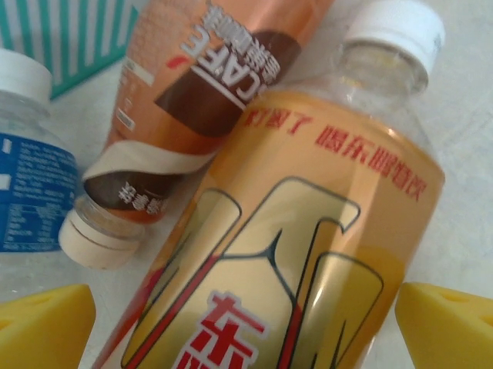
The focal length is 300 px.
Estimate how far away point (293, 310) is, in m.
0.066
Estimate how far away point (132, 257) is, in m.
0.149
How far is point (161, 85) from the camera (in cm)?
10.1
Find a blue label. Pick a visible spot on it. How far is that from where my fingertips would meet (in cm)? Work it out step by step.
Where the fingertips would meet: at (244, 299), depth ≈ 9.3 cm
Blue label: at (38, 172), depth ≈ 12.3 cm
Forward = object depth - fingertip depth = 12.3 - 9.3 = 3.0 cm
Right of the fingertips ≈ -8.4 cm
Down from the fingertips ≈ -4.0 cm
Distance = √(forward² + right² + down²) = √(3.0² + (-8.4)² + (-4.0)²) = 9.8 cm
